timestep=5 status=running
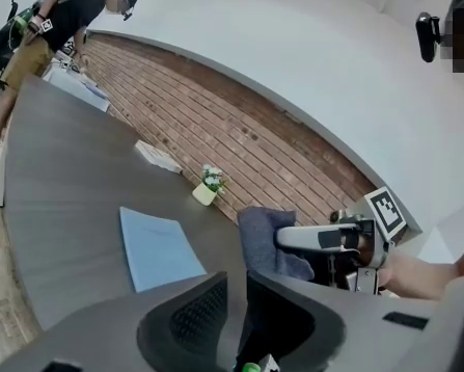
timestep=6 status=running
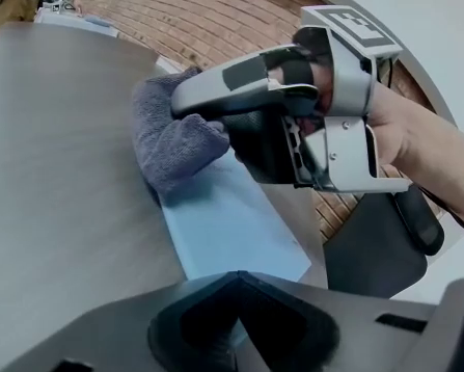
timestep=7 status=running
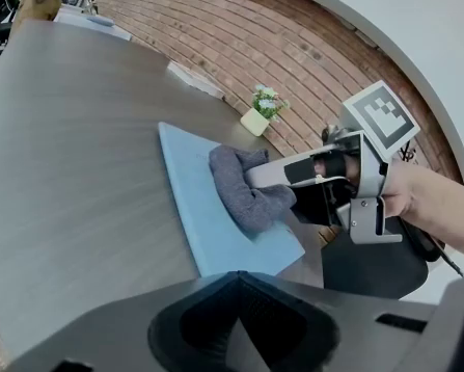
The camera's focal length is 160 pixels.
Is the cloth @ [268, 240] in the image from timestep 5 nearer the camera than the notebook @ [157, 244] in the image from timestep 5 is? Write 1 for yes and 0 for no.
1

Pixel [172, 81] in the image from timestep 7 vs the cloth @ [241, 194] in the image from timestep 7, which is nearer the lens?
The cloth @ [241, 194] in the image from timestep 7.

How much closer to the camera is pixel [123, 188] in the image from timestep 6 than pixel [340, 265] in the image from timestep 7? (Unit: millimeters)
347 millimeters.

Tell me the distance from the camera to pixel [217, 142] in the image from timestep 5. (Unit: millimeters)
905 millimeters.

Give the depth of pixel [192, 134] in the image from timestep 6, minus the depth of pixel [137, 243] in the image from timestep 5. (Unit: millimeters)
-124 millimeters.

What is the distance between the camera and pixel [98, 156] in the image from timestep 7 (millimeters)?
111 millimeters.

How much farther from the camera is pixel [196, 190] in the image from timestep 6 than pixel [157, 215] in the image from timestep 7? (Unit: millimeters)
39 millimeters.

